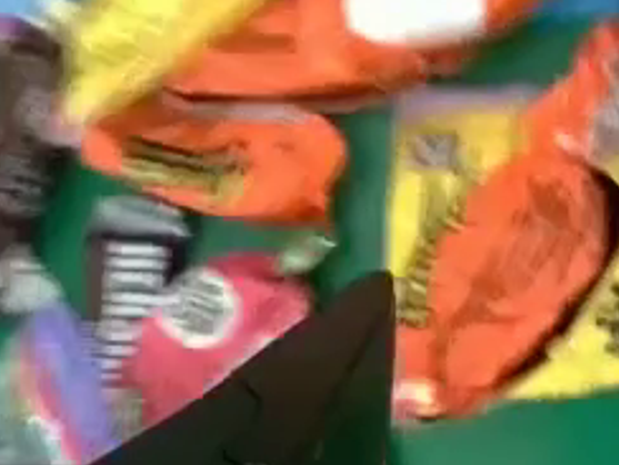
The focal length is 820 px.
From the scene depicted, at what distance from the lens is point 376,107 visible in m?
0.205

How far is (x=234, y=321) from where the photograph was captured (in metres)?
0.198

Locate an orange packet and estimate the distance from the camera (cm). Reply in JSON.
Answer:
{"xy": [521, 257], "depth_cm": 16.7}

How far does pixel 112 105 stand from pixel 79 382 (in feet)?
0.239

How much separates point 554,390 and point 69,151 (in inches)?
5.50

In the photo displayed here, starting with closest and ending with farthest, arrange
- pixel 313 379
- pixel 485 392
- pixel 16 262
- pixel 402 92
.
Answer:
pixel 313 379, pixel 485 392, pixel 402 92, pixel 16 262

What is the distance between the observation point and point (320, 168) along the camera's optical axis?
193mm

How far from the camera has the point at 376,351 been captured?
87 millimetres

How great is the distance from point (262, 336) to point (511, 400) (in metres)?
0.061

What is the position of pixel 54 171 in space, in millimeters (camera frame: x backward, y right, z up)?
(-229, -67, 17)

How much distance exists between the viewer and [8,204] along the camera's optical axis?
0.215 meters

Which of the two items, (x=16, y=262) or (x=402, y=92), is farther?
(x=16, y=262)

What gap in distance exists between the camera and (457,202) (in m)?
0.189

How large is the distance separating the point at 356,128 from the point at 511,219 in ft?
0.179

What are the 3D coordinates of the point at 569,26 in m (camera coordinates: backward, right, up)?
(-0.190, 0.063, 0.050)

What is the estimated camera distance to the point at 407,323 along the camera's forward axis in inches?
6.94

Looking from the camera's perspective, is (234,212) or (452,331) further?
(234,212)

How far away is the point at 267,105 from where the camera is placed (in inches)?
7.76
